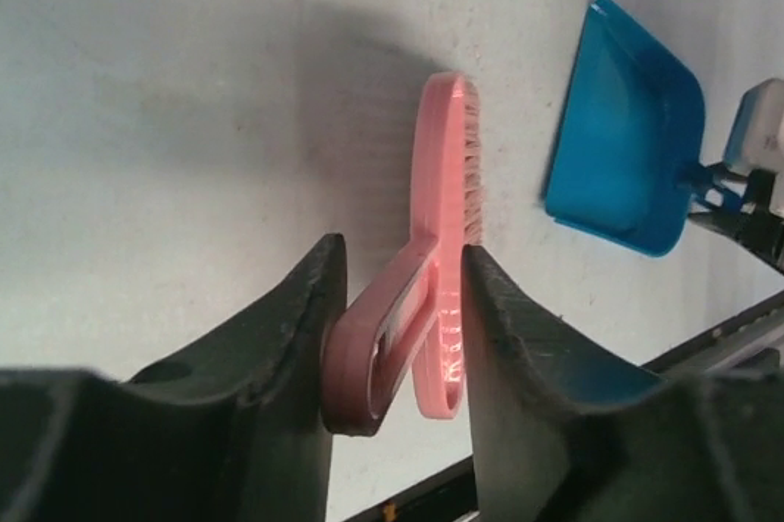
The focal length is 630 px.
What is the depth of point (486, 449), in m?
0.109
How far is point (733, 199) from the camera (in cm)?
41.1
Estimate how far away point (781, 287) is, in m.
0.587
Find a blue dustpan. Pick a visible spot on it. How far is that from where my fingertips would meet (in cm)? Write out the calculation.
Where the fingertips would meet: pixel (405, 257), depth ≈ 14.9 cm
Blue dustpan: pixel (631, 127), depth ≈ 37.9 cm
Forward = object depth − fingertip depth = 37.9 − 14.9 = 23.0 cm
Right of the fingertips ≈ 13.3 cm
Down from the fingertips ≈ -5.1 cm
Straight-line distance = √(forward² + right² + down²) = √(23.0² + 13.3² + (-5.1)²) = 27.1 cm
